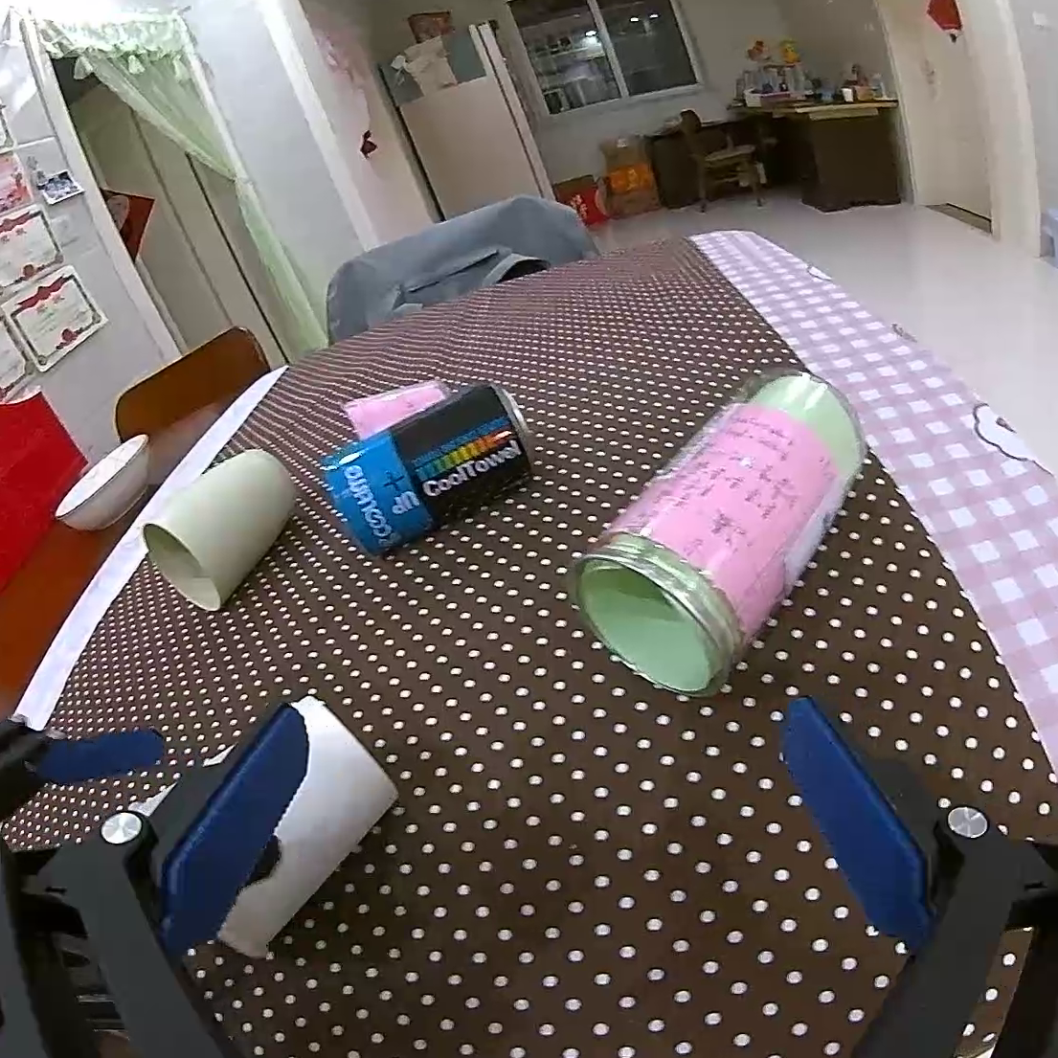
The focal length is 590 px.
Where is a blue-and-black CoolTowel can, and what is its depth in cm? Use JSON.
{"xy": [400, 482], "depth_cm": 31.3}
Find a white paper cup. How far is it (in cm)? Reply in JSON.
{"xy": [219, 526], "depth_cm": 34.5}
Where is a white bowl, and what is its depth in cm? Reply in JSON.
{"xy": [102, 495], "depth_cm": 57.9}
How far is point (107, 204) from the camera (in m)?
1.654
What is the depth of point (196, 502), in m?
0.344
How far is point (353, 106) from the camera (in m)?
2.205
